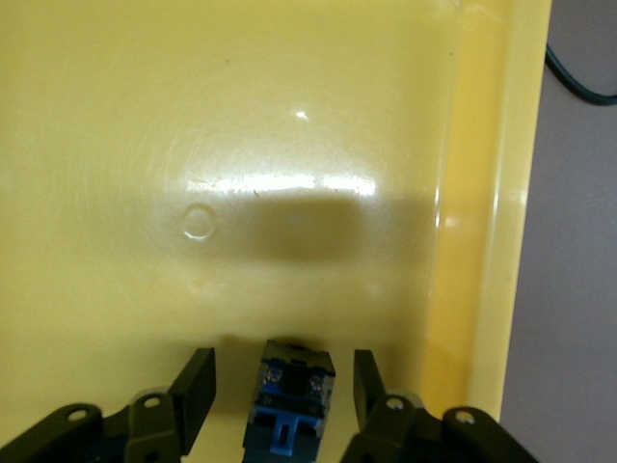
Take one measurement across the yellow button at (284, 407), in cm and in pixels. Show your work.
Real size ≈ 2.8 cm
Edges: (255, 400), (326, 417)
Size in pixels = sqrt((326 - 255)^2 + (417 - 400)^2) = 73 px
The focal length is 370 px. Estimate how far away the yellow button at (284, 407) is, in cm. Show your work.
Distance from the camera = focal length * real size / size in pixels = 370 * 2.8 / 73 = 14.2 cm
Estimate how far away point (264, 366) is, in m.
0.15
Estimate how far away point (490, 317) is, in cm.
14.7
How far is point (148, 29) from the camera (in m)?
0.16
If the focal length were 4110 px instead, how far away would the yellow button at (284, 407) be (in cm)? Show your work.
Distance from the camera = focal length * real size / size in pixels = 4110 * 2.8 / 73 = 157.6 cm
